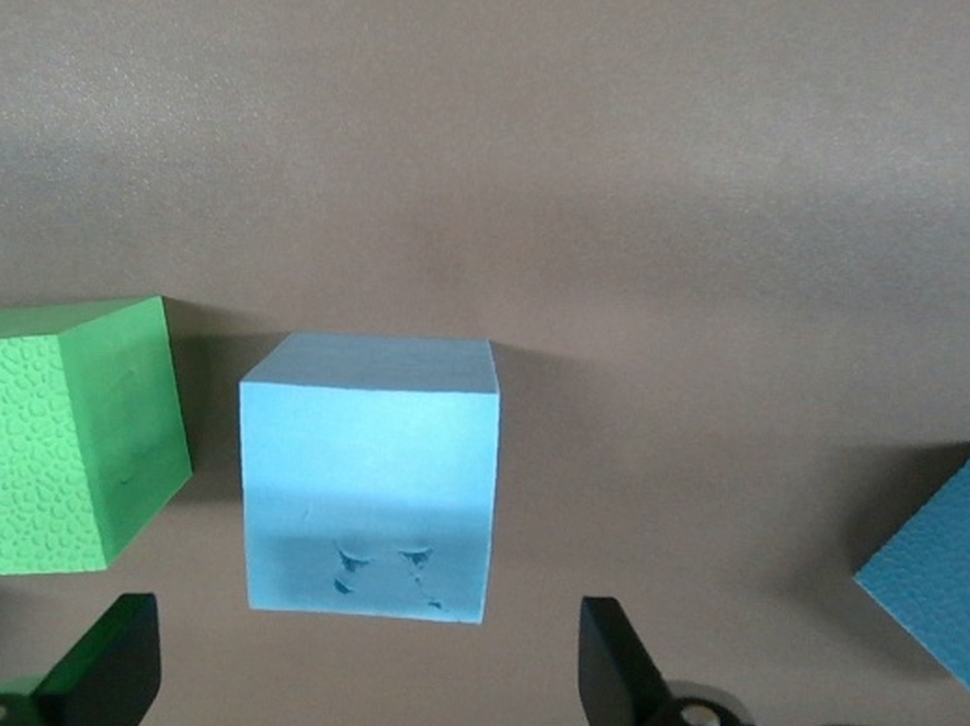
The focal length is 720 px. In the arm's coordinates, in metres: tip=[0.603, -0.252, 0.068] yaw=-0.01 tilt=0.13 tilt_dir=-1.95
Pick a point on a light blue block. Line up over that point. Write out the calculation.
Light blue block: pixel (367, 497)
Going straight down, the gripper lands at: (374, 603)
Error right in the image ≈ 0.000 m
Error up in the image ≈ 0.028 m
Image right, in the arm's axes = (cos(yaw), sin(yaw)) = (cos(-0.01), sin(-0.01)) = (1.000, -0.010)
Image up, in the arm's axes = (-sin(yaw), cos(yaw)) = (0.010, 1.000)
Move = error right × image right + error up × image up = 0.000 × (1.000, -0.010) + 0.028 × (0.010, 1.000) = (0.000, 0.028) m
Target = tip + move = (0.603, -0.252) + (0.000, 0.028) = (0.603, -0.224) m
Distance to move = √(0.000² + 0.028²) = 0.028 m
Already lined up (within 0.02 m)? 0.028 ≥ 0.02, so no
